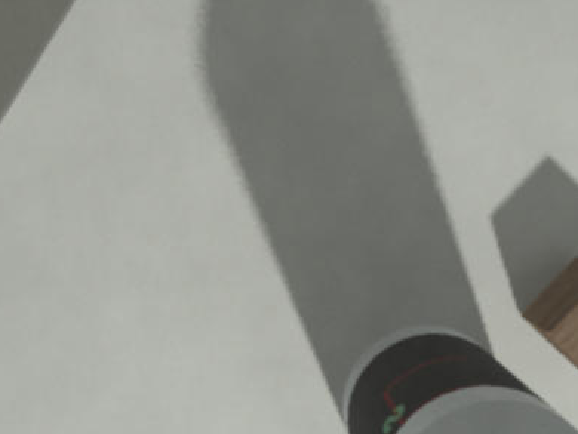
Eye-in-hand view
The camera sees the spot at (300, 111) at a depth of 14.3 inches.
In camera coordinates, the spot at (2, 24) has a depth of 42.8 inches.
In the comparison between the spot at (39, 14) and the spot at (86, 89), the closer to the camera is the spot at (86, 89).
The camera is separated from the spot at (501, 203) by 14.6 inches.
